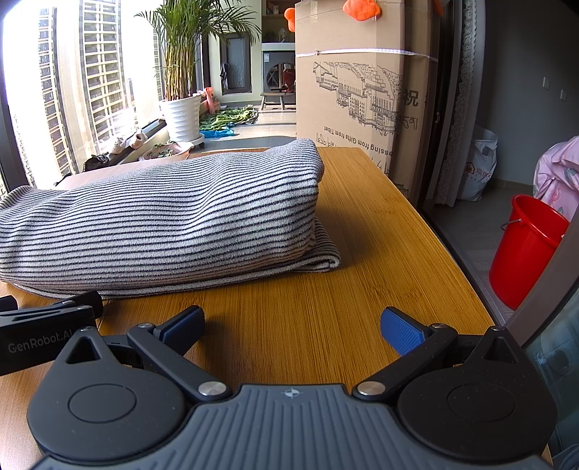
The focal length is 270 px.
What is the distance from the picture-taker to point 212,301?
16.3 centimetres

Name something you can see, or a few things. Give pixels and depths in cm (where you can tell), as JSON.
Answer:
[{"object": "red bucket", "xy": [525, 250]}, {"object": "large cardboard box", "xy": [358, 90], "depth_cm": 59.7}]

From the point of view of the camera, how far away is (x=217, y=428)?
0.131 feet

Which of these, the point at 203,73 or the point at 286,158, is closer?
the point at 286,158

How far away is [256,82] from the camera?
330.8 centimetres

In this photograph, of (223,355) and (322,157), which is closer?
(223,355)

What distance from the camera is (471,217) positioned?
1.15 meters

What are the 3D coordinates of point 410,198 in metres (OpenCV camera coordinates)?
(0.339, -0.137, 0.715)

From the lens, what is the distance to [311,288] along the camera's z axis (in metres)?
0.17

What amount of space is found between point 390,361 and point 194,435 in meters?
0.12

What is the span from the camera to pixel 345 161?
34.2 centimetres

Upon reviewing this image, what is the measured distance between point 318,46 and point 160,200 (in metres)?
0.78

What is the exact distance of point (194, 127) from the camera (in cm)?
179.5

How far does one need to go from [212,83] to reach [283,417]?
4.09m

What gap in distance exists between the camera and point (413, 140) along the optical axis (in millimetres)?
602

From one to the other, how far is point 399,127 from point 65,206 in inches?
25.92

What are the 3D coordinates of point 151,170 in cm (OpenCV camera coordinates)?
(-10.9, -5.9, 18.5)
